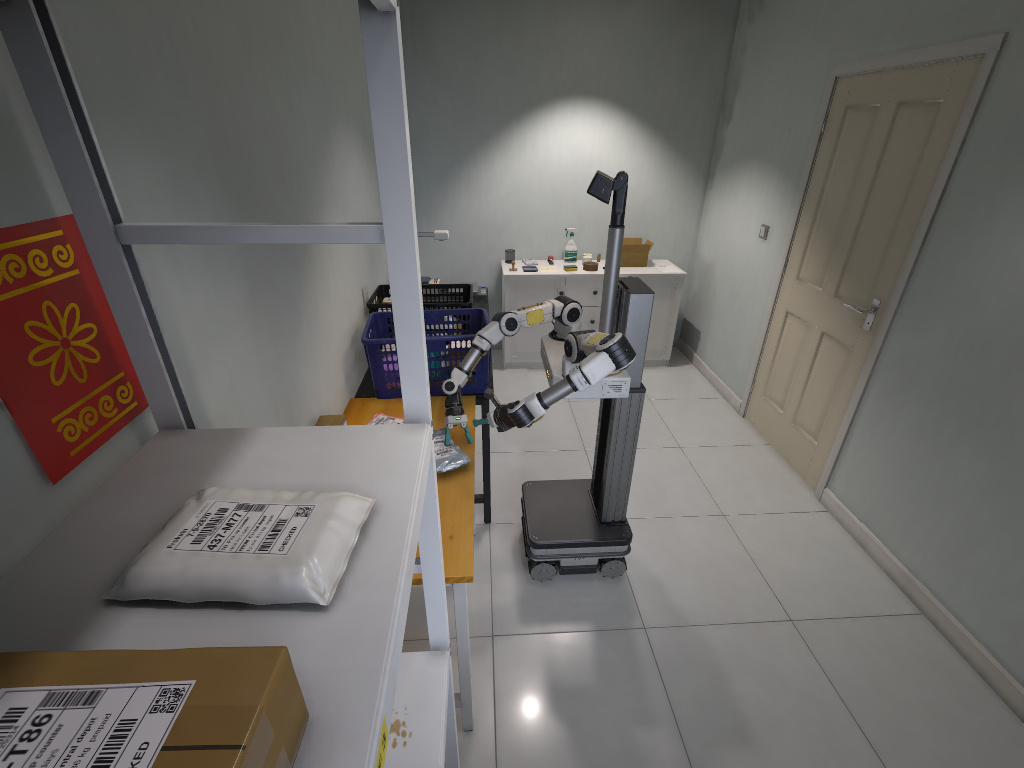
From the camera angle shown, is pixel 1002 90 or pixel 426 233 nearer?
pixel 1002 90

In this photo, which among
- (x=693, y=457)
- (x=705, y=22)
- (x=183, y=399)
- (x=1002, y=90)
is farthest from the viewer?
(x=705, y=22)

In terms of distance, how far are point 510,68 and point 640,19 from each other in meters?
0.93

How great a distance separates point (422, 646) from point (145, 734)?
172.8cm

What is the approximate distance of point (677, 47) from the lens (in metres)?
3.35

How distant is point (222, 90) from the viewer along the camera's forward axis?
1049 millimetres

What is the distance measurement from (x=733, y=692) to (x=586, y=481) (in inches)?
38.31

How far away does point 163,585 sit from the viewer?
46.3 cm

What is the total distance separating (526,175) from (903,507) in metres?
3.10

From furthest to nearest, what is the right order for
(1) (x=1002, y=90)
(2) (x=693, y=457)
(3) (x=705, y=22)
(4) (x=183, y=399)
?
(3) (x=705, y=22)
(2) (x=693, y=457)
(1) (x=1002, y=90)
(4) (x=183, y=399)

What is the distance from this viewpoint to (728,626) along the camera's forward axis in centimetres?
191.0

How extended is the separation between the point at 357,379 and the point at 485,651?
1224 mm

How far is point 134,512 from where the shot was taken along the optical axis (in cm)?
58.4

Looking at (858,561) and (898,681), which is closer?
(898,681)

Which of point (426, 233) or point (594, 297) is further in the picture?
point (594, 297)

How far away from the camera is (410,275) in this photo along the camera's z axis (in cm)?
66.0

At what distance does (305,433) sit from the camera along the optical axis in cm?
74.0

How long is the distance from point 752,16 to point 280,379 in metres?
3.71

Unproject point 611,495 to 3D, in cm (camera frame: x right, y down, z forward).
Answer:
(41.2, 46.2, 198.7)

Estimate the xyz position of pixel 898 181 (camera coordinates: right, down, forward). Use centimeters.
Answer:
(166.3, -87.1, 206.2)

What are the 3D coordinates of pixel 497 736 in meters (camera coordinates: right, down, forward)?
(-0.047, 1.143, 1.554)

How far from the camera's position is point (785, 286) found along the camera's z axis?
2838 millimetres

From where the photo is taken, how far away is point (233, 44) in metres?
1.10
